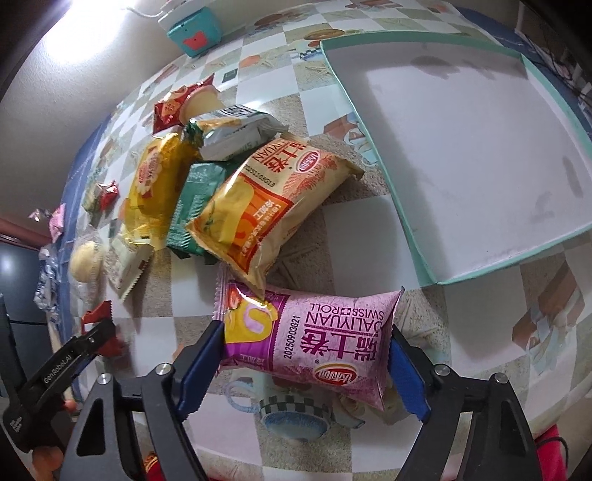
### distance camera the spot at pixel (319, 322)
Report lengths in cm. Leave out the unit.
9.2

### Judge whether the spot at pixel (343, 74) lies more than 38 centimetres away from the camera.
nope

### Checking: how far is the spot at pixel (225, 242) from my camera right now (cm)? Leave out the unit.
10.0

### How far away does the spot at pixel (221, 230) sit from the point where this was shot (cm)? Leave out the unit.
10.0

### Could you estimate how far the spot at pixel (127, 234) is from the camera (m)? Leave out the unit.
0.174

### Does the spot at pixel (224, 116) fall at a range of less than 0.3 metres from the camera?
yep

